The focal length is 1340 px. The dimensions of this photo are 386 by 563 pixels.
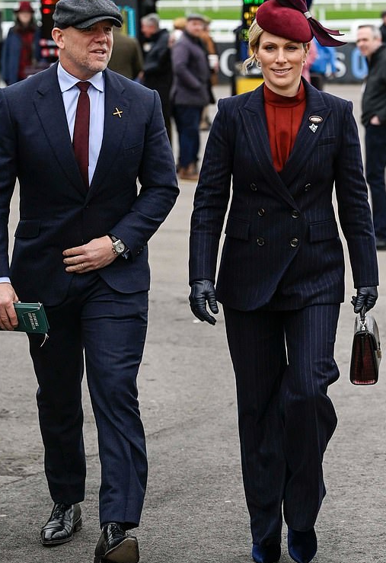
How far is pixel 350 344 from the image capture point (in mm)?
8364

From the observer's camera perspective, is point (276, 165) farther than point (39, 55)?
No

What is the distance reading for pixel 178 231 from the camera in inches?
497

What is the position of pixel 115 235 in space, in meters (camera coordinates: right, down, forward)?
(-0.28, -0.17, 4.75)

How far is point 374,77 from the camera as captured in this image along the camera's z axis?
12.0m

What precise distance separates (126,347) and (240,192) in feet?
2.27

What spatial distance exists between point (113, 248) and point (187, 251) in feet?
23.0

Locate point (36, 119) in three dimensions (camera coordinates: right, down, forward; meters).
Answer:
(-0.56, -0.58, 4.75)

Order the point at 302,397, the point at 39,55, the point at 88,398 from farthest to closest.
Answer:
the point at 39,55 > the point at 88,398 > the point at 302,397

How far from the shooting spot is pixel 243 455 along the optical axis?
4876 mm

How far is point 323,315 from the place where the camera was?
15.4 feet

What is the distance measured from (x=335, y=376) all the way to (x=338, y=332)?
4021 millimetres

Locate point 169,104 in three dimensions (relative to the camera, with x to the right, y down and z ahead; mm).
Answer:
(-302, -2260, 17085)

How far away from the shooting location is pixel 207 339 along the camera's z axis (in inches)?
341

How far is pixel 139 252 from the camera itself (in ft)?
15.9

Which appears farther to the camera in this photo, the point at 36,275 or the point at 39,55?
the point at 39,55

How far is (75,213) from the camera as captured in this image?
4764 mm

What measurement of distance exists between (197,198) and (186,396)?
8.47 ft

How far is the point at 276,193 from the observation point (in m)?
4.70

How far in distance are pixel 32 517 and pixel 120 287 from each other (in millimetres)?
1125

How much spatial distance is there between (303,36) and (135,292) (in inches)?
42.4

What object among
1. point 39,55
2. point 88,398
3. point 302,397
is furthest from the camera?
point 39,55

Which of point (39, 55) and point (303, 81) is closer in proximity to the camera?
point (303, 81)
